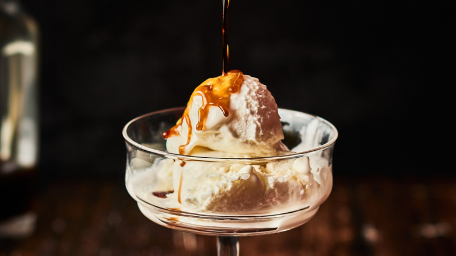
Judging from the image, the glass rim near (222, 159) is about 9.0 cm long.
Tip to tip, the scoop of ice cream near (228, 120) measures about 5.4 cm.
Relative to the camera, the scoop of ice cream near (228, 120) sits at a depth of 33.3 cm.
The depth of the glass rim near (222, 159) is 29.5 cm.
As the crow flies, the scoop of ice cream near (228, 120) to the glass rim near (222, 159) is 4.2 cm.
